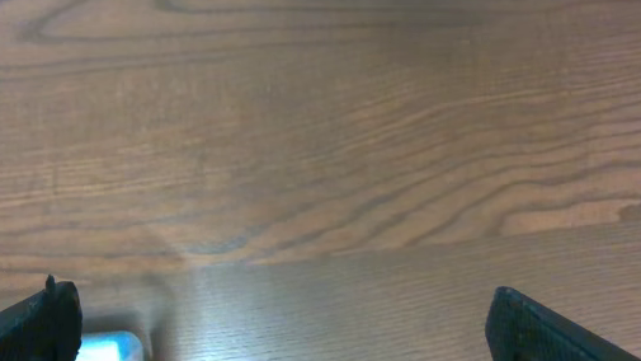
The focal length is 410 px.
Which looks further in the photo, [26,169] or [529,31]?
[529,31]

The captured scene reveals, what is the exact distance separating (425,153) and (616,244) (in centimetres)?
17.6

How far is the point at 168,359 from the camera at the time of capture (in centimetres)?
34.9

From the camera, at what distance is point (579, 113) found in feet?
1.260

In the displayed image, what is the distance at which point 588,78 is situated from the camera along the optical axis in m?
0.388

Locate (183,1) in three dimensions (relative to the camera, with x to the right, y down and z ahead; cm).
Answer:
(-13.2, -17.2, 38.1)

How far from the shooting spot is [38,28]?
372 millimetres

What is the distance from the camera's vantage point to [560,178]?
0.377 m

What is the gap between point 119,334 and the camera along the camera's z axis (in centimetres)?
33.0

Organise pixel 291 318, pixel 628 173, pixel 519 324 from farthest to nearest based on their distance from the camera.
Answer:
pixel 628 173 > pixel 291 318 > pixel 519 324

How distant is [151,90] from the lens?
37.1cm

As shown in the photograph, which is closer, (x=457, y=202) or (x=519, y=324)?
(x=519, y=324)

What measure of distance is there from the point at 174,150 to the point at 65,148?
0.343ft

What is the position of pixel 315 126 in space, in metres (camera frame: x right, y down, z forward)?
(-0.005, -0.049, 0.374)

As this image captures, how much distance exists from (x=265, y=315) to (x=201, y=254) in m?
0.077

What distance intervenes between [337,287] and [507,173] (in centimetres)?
17.9

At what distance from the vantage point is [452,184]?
373mm

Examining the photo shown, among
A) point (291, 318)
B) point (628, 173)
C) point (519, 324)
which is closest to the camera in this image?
point (519, 324)

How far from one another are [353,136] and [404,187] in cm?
6.3

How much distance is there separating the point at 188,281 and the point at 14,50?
282 mm

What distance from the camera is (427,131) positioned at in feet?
1.237

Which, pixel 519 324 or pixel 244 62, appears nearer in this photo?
pixel 519 324

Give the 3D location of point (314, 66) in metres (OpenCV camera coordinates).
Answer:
(-0.006, -0.105, 0.379)
